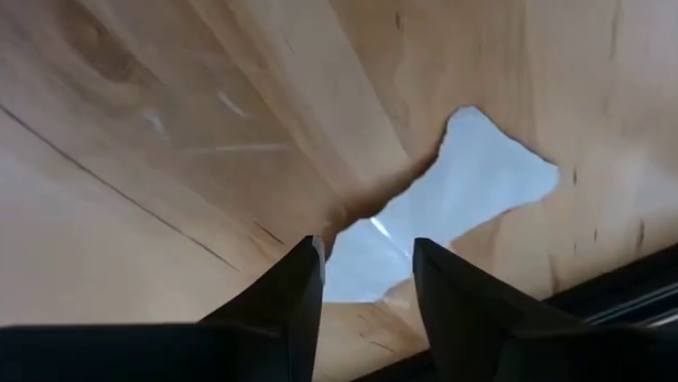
Question: Tell me the distance from the viewpoint to the spot at pixel (30, 289).
Answer: 5 inches

Question: Report the depth value at the spot at pixel (205, 186).
Answer: 4 inches

Question: Tell me if the spot at pixel (115, 78) is farther away than the spot at pixel (389, 103). True or false?
Answer: false

Question: What's the distance from my viewpoint to the spot at pixel (29, 265)?
Answer: 5 inches

Question: What distance is the spot at pixel (125, 39) from the camera at?
Answer: 3 inches

